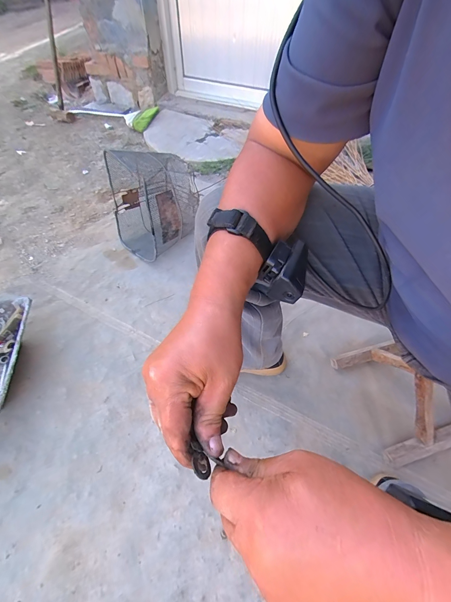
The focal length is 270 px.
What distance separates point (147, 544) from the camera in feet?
1.656

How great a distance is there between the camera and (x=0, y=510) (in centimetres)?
52.8

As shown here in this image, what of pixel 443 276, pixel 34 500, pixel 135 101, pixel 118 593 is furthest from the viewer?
pixel 135 101

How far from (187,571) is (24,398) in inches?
20.50

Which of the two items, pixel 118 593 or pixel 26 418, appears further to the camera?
pixel 26 418

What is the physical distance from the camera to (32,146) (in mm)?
1524

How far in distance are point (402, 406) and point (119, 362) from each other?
2.390 feet

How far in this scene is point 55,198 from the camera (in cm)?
121.2

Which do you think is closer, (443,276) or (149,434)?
(443,276)

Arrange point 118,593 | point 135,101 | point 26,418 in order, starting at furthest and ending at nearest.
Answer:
point 135,101 > point 26,418 > point 118,593

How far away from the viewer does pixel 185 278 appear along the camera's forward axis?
0.918 m

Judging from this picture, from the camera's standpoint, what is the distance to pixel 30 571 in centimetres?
47.6

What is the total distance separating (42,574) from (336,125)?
0.788m

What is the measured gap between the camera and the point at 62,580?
471 millimetres

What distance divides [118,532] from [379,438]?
1.907ft

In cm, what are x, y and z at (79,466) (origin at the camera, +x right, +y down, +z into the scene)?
(-31.3, 35.2, 57.6)

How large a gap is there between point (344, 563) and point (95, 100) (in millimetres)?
2263

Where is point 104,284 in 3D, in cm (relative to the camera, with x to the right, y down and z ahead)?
(-40.9, -5.5, 91.2)

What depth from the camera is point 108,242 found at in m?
1.041

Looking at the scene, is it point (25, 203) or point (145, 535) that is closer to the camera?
point (145, 535)

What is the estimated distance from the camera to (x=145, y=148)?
4.865ft

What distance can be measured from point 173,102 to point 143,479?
73.05 inches

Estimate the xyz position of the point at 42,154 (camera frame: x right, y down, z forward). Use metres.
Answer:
(-0.995, -0.795, 1.460)
